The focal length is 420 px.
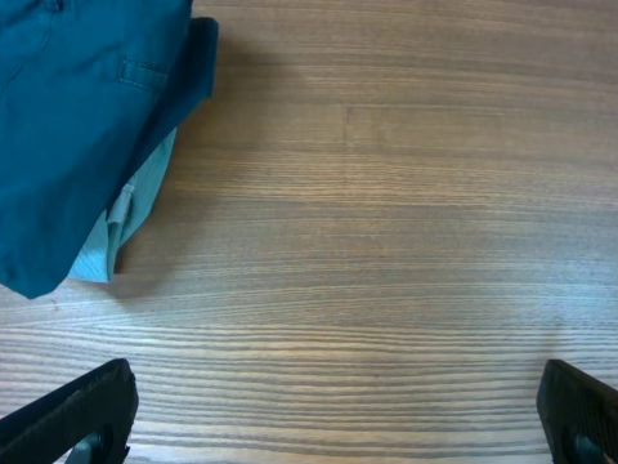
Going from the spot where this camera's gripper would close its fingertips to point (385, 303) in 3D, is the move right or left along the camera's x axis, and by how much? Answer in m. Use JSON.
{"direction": "right", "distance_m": 0.068}

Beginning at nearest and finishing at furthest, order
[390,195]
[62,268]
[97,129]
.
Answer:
[97,129]
[62,268]
[390,195]

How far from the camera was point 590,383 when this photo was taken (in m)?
0.075

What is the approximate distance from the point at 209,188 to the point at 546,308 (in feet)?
1.170

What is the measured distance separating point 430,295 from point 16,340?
371 mm

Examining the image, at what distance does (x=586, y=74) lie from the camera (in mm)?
455

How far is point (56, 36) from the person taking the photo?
0.868 feet

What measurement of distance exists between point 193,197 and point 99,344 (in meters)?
0.152

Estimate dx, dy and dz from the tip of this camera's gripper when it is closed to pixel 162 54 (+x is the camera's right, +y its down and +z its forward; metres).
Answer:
(-0.099, -0.147, 0.179)

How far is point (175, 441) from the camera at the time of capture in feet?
1.204

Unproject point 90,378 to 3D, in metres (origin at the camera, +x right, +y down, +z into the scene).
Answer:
(-0.042, 0.028, 0.084)

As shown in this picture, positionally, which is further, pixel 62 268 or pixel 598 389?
pixel 62 268

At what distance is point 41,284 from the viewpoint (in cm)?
28.0

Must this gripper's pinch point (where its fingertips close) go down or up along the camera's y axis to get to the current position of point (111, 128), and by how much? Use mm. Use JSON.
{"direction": "up", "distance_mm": 97}

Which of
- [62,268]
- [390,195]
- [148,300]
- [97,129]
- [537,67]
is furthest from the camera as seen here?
[537,67]

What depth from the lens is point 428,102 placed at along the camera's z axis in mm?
436

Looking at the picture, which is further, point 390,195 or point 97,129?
point 390,195

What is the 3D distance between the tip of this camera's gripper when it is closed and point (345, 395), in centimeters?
31.0

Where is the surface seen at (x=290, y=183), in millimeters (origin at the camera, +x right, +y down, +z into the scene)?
(-17, -47, 411)

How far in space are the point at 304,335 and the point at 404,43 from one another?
325 mm

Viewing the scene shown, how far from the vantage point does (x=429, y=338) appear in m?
0.395

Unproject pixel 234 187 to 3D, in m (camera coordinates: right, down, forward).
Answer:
(-0.070, -0.043, 0.407)

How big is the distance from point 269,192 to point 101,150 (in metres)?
0.172

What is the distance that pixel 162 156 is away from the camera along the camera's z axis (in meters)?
0.394

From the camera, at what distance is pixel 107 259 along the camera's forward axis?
36.1 centimetres

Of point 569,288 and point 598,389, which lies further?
point 569,288

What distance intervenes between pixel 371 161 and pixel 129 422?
0.360 metres
